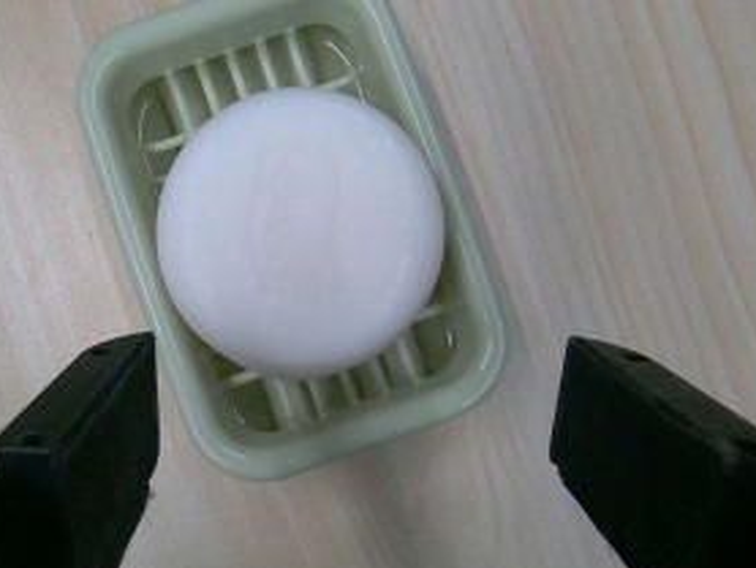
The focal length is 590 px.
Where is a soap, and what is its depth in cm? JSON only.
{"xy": [303, 229], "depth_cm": 12.7}
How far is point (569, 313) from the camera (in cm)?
18.0
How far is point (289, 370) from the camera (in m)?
0.13
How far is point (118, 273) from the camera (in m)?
0.18
